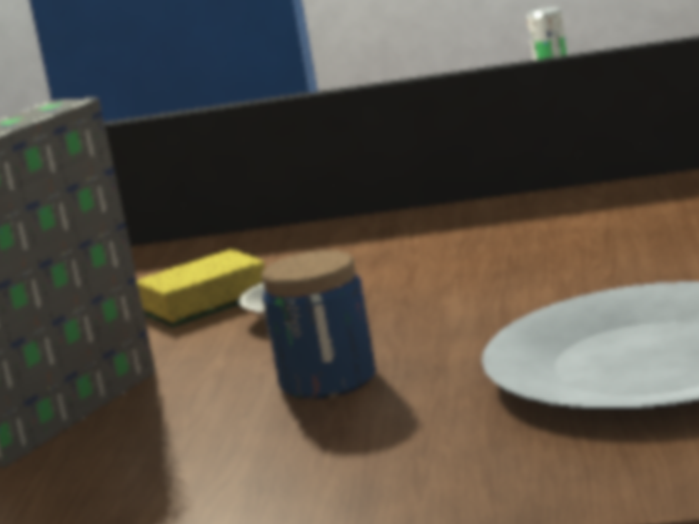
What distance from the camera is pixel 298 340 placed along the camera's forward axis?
1.29 metres

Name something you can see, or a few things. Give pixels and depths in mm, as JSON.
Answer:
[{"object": "plate", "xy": [652, 345], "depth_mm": 1289}, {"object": "jar", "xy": [318, 325], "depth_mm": 1285}, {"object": "box", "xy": [21, 278], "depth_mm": 1293}, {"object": "sponge", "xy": [200, 288], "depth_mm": 1566}]

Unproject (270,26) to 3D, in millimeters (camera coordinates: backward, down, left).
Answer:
(-2644, -397, 132)

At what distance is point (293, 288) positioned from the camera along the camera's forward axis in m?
1.28

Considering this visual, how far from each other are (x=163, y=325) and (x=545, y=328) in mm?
419

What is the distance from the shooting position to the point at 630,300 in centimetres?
137.0

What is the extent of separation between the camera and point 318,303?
128.0cm

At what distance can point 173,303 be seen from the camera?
155.3cm

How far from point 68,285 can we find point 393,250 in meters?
0.45

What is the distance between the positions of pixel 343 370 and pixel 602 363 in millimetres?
211

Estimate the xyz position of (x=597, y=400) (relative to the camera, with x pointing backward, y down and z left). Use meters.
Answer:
(-1.177, 0.103, -0.185)

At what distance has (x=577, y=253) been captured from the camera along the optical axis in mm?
1572

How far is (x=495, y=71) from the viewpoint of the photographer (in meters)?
1.78

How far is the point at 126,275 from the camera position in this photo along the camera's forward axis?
55.24 inches

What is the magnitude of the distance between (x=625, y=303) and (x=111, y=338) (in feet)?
1.48
